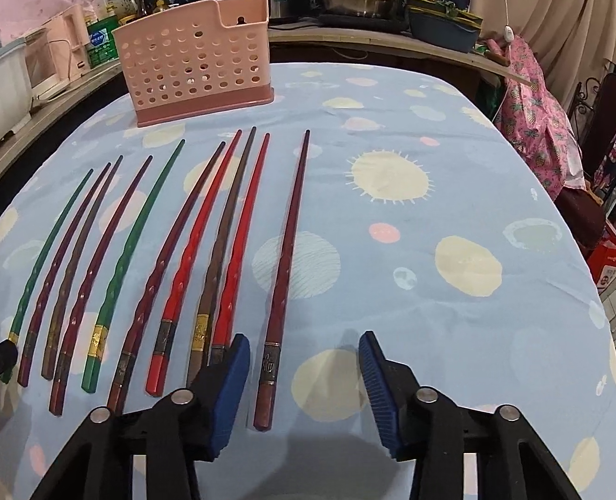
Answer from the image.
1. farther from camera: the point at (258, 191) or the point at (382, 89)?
point at (382, 89)
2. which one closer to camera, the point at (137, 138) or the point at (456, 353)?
point at (456, 353)
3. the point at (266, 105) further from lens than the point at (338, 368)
yes
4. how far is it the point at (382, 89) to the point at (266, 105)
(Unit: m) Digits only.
0.167
